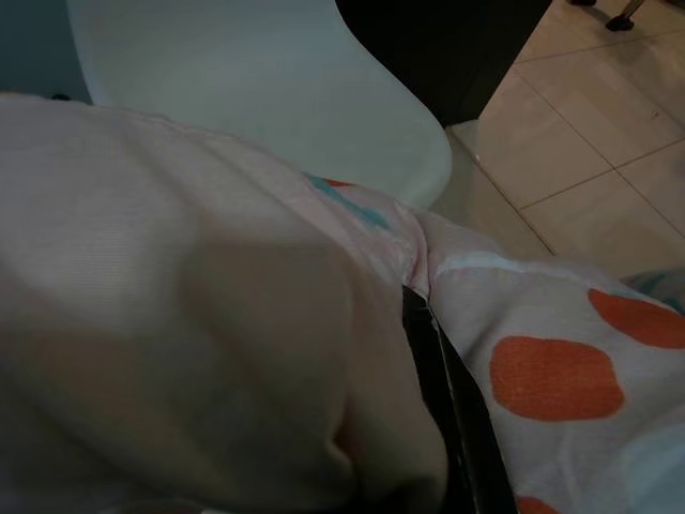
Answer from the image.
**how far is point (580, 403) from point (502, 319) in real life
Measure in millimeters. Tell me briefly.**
They're about 21 mm apart.

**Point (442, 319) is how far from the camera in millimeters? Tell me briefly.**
Close to 100 mm.

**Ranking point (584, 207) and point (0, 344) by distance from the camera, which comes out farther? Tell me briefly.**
Point (584, 207) lies farther out.

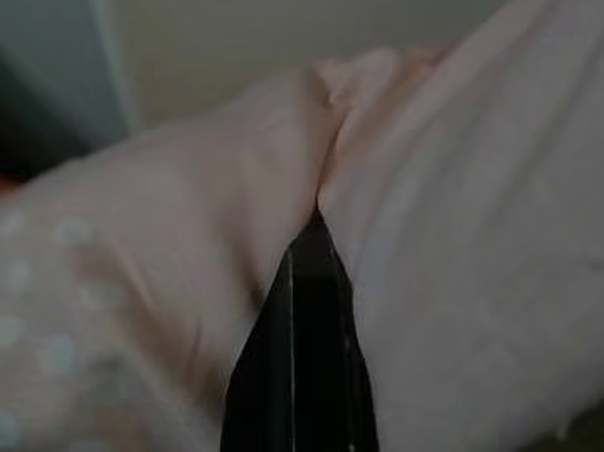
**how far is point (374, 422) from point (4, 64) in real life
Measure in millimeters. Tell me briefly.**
They're about 855 mm apart.

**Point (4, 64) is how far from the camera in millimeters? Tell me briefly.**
Close to 807 mm.

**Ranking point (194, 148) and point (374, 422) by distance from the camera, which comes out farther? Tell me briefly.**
Point (194, 148) lies farther out.

